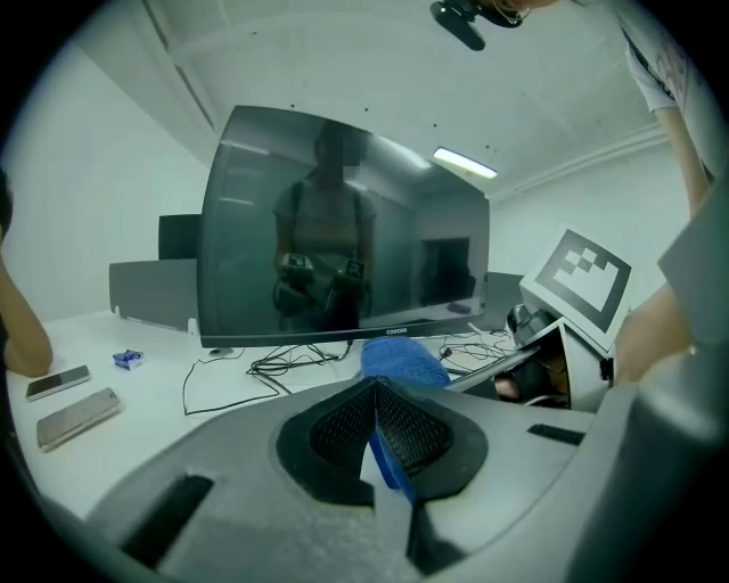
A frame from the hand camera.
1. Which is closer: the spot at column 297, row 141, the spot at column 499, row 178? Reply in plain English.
Should be the spot at column 297, row 141.
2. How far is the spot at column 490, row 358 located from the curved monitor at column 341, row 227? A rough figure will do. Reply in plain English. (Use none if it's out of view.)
Just about 0.49 m.
